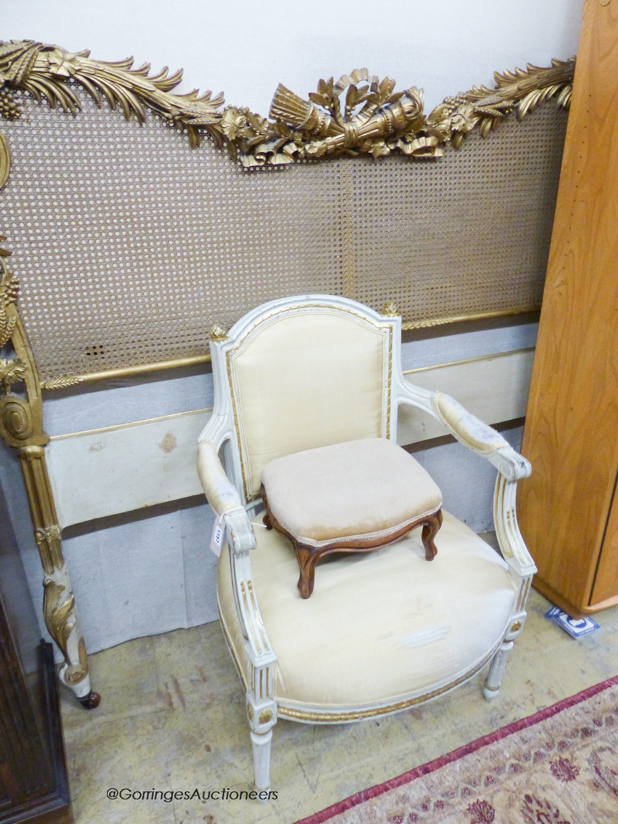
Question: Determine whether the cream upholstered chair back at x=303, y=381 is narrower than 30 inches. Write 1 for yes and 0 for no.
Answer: 1

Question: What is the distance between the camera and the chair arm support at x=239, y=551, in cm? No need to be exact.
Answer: Close to 124 centimeters.

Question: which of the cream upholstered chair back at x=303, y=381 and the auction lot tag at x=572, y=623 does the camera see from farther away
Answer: The farther one is the auction lot tag.

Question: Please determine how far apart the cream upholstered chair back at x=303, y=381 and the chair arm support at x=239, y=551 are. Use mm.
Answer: It's about 443 millimeters.

